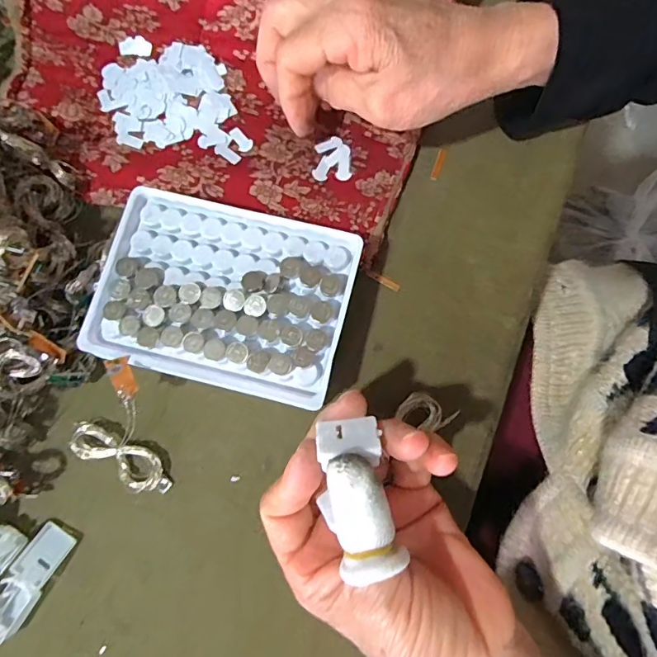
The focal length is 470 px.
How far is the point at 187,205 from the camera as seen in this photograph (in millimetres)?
261

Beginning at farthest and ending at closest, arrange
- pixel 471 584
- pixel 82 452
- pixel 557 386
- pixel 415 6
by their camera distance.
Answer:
pixel 557 386, pixel 82 452, pixel 415 6, pixel 471 584

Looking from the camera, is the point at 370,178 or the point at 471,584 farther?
the point at 370,178

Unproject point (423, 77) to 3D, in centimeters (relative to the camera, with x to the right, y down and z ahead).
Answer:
(4.5, -12.0, 22.6)

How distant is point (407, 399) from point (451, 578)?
9.0cm

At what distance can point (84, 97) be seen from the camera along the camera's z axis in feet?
1.005

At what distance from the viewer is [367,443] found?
0.196 m

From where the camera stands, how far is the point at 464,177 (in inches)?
11.87

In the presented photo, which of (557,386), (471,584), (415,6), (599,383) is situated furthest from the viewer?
(557,386)

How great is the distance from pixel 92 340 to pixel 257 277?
0.090 metres

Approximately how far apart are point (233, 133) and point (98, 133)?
3.40 inches

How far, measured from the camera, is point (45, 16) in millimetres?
297

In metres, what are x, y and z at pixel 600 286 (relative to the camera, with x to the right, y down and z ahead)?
(0.200, -0.031, 0.348)

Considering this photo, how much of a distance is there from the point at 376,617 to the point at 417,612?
1.5 centimetres

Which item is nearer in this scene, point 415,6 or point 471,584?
point 471,584

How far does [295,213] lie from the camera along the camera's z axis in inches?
11.25

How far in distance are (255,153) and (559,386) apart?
0.250m

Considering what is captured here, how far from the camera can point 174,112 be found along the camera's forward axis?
29.9 cm

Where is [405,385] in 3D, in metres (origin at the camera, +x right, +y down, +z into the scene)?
(0.044, 0.032, 0.271)

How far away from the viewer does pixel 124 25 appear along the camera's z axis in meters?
0.306

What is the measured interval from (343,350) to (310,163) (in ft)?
0.386

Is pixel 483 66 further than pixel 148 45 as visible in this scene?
No

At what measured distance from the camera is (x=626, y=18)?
0.243 metres
